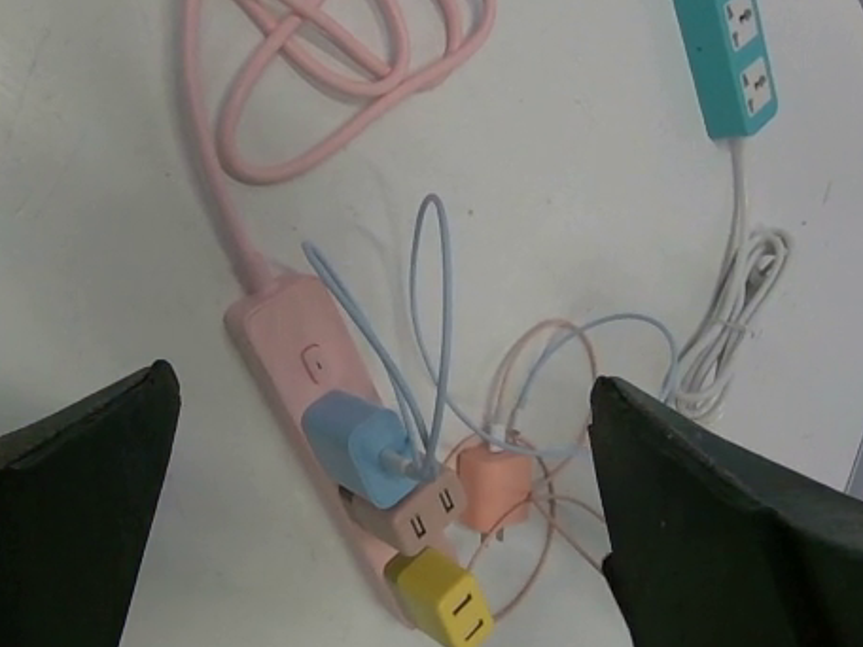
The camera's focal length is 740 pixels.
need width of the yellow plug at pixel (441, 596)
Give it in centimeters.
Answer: 5.9 centimeters.
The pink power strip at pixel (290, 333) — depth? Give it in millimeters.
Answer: 331 millimeters.
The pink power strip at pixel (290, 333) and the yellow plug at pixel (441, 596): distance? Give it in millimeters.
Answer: 142 millimeters.
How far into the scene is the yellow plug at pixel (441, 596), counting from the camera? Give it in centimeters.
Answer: 34.6 centimeters.
